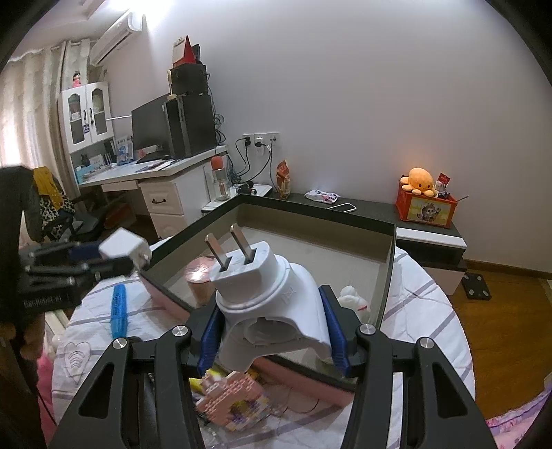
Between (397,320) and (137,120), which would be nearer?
(397,320)

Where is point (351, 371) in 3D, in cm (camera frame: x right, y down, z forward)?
(2.8, 4.8, 6.1)

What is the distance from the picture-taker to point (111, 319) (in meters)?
0.206

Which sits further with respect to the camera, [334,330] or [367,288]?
[367,288]

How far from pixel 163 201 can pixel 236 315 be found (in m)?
1.123

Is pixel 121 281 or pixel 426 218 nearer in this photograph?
pixel 121 281

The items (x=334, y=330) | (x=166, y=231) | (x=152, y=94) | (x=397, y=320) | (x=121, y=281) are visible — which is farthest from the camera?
(x=152, y=94)

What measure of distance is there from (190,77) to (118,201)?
1.745 m

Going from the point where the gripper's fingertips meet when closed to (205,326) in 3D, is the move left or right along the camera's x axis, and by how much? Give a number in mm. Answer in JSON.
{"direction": "left", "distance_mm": 28}

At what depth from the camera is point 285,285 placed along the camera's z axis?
86mm

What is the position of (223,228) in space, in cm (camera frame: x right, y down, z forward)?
(-8.5, -1.4, 37.2)

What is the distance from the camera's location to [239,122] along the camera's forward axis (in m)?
1.206

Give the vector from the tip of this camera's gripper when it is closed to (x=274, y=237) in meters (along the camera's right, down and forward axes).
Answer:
(0.004, -0.036, 0.228)

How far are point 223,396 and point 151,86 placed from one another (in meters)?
1.991

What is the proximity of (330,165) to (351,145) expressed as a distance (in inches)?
6.96

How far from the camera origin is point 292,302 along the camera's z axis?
0.287 ft

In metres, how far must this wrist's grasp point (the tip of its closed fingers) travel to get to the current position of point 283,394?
0.106

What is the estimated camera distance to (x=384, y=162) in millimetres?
1038

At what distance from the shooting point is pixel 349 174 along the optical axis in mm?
1157

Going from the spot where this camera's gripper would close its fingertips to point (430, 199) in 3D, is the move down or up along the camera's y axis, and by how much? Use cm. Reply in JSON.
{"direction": "up", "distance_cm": 22.6}

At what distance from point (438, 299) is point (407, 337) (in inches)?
3.27

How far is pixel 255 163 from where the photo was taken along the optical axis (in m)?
1.316

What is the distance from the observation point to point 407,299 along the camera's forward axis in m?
0.219

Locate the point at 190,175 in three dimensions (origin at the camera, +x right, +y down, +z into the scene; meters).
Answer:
(-0.434, -0.326, 1.046)

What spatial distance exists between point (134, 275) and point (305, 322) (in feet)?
1.071

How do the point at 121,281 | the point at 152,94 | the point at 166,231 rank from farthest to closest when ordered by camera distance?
the point at 152,94, the point at 166,231, the point at 121,281

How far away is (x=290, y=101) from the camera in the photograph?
103.8cm
